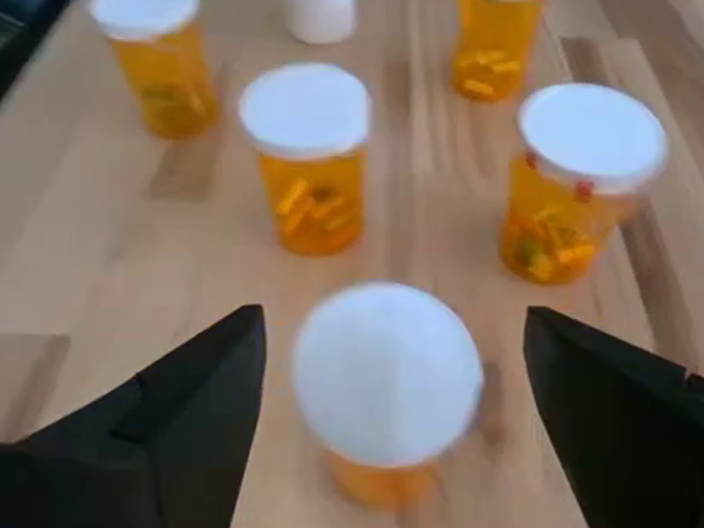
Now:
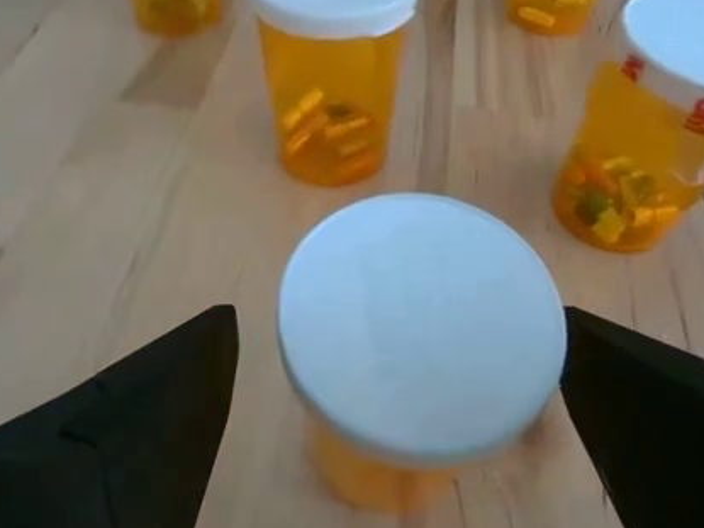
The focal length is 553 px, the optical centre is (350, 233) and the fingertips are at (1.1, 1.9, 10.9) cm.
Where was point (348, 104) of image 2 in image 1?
[329, 186]
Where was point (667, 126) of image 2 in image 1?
[562, 198]
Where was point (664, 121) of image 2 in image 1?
[559, 194]
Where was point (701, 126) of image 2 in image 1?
[583, 198]
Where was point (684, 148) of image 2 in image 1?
[577, 212]
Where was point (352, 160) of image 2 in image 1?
[337, 232]
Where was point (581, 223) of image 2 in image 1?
[520, 265]
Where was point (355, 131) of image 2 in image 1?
[337, 209]
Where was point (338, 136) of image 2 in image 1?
[324, 215]
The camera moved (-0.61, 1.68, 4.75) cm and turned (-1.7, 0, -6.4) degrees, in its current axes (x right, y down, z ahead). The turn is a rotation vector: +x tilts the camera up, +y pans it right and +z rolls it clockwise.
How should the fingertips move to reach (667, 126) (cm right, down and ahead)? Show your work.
Same point in image 1: (562, 198)
Lens distortion: small
Without the rotation = (562, 198) rotated by (1.7, 0, 6.4) degrees = (566, 205)
Parallax in x = 566 - 667 = -101 px
Pixels from centre = 566 - 350 = 216 px
Depth = (focal length * move right - pixels from centre * move ahead) / parallax = (553 * (-0.61) - 216 * 4.75) / (-101) = (-337.33 - 1026) / (-101) = -1363.33 / (-101) = 13.5 cm
Right of the camera = (x - centre x) * depth / focal length = (667 - 350) * 13.5 / 553 = 7.7 cm
Down from the camera = (y - centre y) * depth / focal length = (126 - 233) * 13.5 / 553 = -2.6 cm
From the fingertips = (right, down, depth) - fingertips = (7.7, -2.6, 13.5) - (1.1, 1.9, 10.9) = (6.6, -4.5, 2.6) cm
Would closing now pinch that exact spot? no
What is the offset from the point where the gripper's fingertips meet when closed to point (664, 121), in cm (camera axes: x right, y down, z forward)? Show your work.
Same point in image 1: (559, 194)
Lens distortion: small
Without the rotation = (559, 194) rotated by (1.7, 0, 6.4) degrees = (563, 201)
Parallax in x = 563 - 664 = -101 px
Pixels from centre = 563 - 350 = 213 px
Depth = (focal length * move right - pixels from centre * move ahead) / parallax = (553 * (-0.61) - 213 * 4.75) / (-101) = (-337.33 - 1011.75) / (-101) = -1349.08 / (-101) = 13.4 cm
Right of the camera = (x - centre x) * depth / focal length = (664 - 350) * 13.4 / 553 = 7.6 cm
Down from the camera = (y - centre y) * depth / focal length = (121 - 233) * 13.4 / 553 = -2.7 cm
From the fingertips = (right, down, depth) - fingertips = (7.6, -2.7, 13.4) - (1.1, 1.9, 10.9) = (6.5, -4.6, 2.5) cm
Would closing now pinch that exact spot? no
